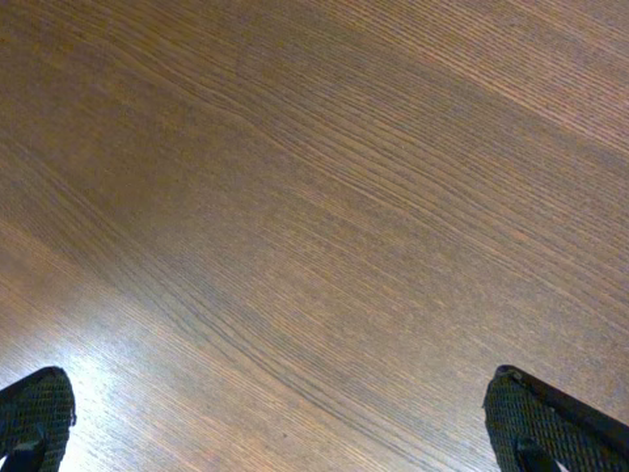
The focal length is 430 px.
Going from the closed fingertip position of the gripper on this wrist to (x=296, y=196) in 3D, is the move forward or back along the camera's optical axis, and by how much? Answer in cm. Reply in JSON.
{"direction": "forward", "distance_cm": 23.9}

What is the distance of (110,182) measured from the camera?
1.163 ft

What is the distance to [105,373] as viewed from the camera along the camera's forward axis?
36.3 centimetres

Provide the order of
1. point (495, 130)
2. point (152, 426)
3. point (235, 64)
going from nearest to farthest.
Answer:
point (495, 130)
point (235, 64)
point (152, 426)

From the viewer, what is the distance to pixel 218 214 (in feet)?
1.125

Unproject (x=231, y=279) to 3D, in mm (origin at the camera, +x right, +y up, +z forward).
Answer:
(-68, -36, 344)

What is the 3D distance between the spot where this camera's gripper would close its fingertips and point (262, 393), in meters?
0.269

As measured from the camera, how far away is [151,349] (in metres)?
0.356

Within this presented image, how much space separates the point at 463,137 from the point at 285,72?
143mm

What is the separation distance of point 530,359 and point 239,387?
22.2cm

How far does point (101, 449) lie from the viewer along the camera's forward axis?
1.203 ft

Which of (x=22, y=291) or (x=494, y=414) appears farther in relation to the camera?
(x=22, y=291)

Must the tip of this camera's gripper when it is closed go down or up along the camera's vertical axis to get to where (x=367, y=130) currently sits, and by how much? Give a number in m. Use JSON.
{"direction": "up", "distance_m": 0.114}

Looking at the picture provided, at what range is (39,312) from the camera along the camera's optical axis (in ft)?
1.212

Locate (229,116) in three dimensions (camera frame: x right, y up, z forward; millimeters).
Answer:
(-68, 96, 338)

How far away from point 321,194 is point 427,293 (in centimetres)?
10.9

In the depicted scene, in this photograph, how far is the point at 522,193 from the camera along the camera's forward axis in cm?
31.3

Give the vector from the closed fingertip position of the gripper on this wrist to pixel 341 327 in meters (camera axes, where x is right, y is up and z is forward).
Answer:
(0.028, -0.037, 0.239)

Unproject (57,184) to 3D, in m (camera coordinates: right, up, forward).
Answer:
(-0.229, 0.046, 0.362)

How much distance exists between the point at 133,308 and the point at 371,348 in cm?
20.3

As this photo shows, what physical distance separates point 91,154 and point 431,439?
36.3 centimetres

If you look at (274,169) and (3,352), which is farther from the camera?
(3,352)

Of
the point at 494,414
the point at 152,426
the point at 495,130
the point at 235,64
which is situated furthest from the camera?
the point at 152,426

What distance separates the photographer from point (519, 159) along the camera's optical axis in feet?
1.023

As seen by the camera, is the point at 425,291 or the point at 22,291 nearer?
the point at 425,291

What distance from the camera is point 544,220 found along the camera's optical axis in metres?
0.311

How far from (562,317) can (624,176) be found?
0.346 ft
